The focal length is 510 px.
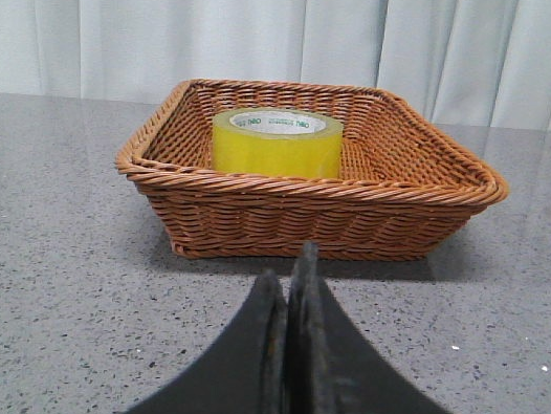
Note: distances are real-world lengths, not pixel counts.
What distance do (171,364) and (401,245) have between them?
0.164m

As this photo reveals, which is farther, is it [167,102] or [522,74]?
[522,74]

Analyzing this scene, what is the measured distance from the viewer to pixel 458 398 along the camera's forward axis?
23.3 cm

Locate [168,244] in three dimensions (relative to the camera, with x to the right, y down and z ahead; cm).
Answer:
(-7.2, 2.5, 35.0)

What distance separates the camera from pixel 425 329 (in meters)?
0.280

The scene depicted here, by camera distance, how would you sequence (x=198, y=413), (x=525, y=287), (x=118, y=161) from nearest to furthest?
(x=198, y=413), (x=118, y=161), (x=525, y=287)

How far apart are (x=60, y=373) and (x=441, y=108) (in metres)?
0.688

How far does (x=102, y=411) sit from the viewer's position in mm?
216

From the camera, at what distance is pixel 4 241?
0.343 meters

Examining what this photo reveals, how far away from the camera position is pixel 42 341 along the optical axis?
10.00 inches

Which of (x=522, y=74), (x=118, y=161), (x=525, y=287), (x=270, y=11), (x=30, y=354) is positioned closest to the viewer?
(x=30, y=354)

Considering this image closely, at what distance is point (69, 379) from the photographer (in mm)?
231

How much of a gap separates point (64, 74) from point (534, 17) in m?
0.685

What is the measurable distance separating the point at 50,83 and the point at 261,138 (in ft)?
1.655

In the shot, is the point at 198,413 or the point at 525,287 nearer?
the point at 198,413

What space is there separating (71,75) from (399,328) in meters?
0.648

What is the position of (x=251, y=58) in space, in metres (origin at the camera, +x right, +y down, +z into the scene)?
(-0.034, -0.217, 0.747)

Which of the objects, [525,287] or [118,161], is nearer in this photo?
[118,161]

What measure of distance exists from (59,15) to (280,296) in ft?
2.400

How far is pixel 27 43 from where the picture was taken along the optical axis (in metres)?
0.735

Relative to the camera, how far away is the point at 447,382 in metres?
0.243

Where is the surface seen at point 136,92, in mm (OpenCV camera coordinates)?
(-204, -168, 765)

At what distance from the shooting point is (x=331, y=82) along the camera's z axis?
759 mm
